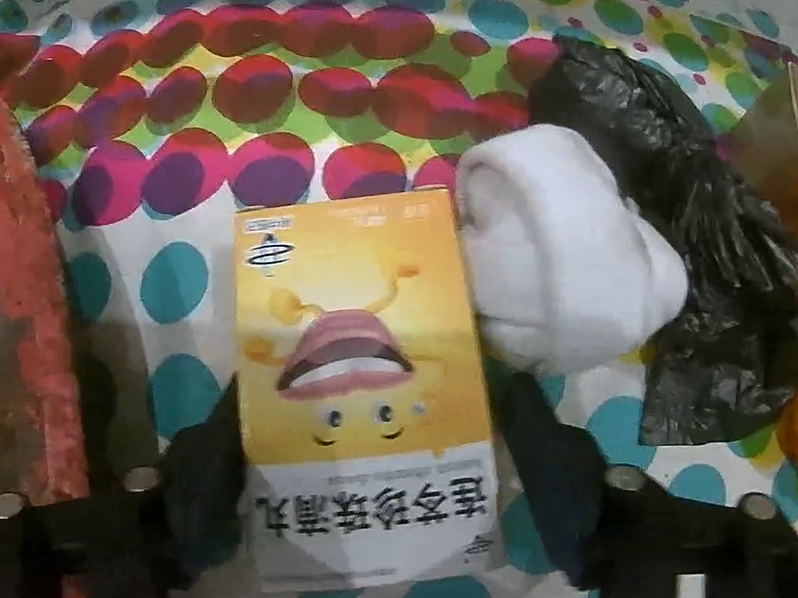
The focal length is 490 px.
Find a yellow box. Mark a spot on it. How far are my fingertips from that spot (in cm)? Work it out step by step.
Where the fingertips would meet: pixel (383, 384), depth ≈ 13.1 cm
Yellow box: pixel (367, 433), depth ≈ 9.4 cm
Ahead = object depth - fingertip depth = 9.4 - 13.1 = -3.7 cm
Right of the fingertips ≈ -0.3 cm
Down from the fingertips ≈ 0.0 cm
Distance = sqrt(ahead^2 + right^2 + down^2) = sqrt((-3.7)^2 + (-0.3)^2 + 0.0^2) = 3.7 cm
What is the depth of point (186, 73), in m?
0.165
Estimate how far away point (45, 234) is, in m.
0.099
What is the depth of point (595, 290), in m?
0.090
